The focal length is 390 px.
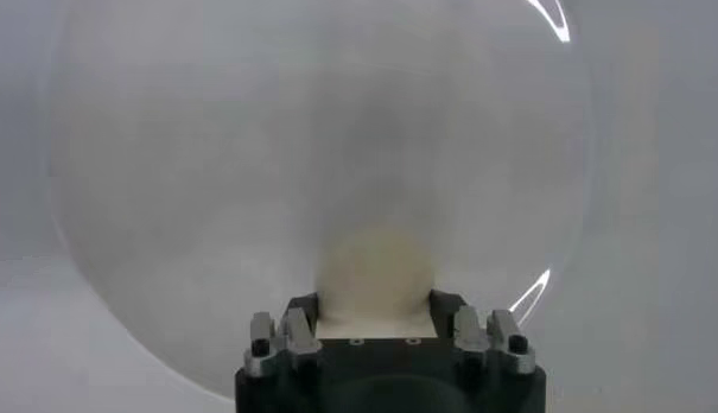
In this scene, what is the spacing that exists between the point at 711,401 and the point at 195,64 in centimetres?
47.6

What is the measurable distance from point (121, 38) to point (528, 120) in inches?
9.33

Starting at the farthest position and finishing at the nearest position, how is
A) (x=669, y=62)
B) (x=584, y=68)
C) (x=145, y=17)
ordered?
1. (x=669, y=62)
2. (x=584, y=68)
3. (x=145, y=17)

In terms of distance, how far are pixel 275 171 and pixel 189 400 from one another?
5.58 inches

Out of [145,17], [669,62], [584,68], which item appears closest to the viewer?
[145,17]

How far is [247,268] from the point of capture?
0.735ft

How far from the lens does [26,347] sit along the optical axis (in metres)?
0.20

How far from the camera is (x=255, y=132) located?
219 mm

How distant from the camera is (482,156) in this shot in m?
0.25

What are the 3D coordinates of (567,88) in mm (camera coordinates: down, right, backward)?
(-74, 131, -245)

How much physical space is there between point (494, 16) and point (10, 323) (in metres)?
0.32

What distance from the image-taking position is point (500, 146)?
252 millimetres

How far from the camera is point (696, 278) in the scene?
1.021 ft

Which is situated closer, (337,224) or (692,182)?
(337,224)

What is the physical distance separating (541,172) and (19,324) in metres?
0.32

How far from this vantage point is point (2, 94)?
0.20 m

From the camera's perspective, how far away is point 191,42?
0.21 m

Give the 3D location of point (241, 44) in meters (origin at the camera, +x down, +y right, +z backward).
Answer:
(-0.088, -0.064, -0.214)

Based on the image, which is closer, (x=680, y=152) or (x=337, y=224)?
(x=337, y=224)

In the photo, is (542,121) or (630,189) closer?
(542,121)

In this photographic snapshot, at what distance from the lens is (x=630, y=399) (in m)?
0.31

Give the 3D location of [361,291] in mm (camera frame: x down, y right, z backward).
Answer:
(47, 1, -216)

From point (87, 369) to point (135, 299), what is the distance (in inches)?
1.97
